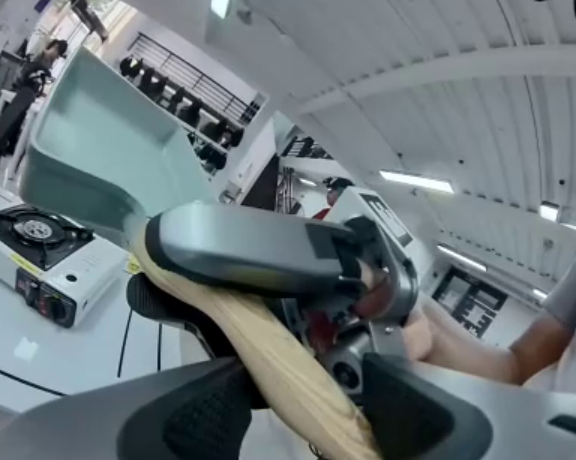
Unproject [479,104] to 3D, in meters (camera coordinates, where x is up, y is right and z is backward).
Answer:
(1.134, 1.610, -1.452)

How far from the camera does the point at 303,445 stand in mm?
1114

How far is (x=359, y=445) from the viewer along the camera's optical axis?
2.33 inches

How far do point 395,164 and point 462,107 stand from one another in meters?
1.926

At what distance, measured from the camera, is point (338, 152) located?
13.795 ft

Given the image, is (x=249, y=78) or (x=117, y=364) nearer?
(x=117, y=364)

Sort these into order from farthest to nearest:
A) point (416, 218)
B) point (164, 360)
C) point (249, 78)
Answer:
point (416, 218) → point (249, 78) → point (164, 360)

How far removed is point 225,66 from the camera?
321.3cm

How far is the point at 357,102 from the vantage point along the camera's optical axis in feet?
8.811

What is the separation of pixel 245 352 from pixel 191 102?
3598 mm

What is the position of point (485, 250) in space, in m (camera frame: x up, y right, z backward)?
(-0.358, 4.017, -3.663)

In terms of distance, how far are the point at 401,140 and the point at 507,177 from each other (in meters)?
1.447

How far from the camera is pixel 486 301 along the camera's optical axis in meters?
4.084

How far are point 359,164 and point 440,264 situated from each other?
3167 millimetres

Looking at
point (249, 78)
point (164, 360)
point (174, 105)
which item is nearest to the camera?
point (164, 360)

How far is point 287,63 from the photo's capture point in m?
2.800

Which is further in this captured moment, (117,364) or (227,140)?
(227,140)

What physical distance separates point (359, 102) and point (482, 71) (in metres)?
1.772

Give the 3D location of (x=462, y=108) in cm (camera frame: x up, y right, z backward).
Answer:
(116.7, 158.0, -163.7)

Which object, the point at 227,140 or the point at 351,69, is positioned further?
the point at 227,140

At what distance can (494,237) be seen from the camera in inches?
121.37

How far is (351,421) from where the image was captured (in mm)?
65

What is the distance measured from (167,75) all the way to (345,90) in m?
2.316
